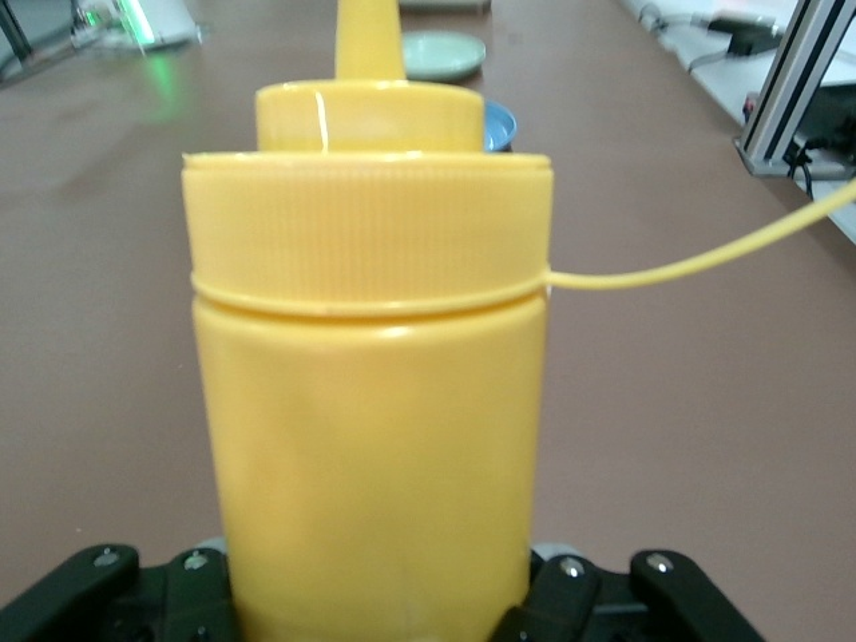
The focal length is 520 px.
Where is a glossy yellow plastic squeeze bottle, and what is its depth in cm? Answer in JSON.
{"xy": [369, 250], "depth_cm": 6.3}
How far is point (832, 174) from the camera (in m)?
0.62
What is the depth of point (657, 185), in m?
0.59
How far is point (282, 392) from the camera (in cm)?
7.0
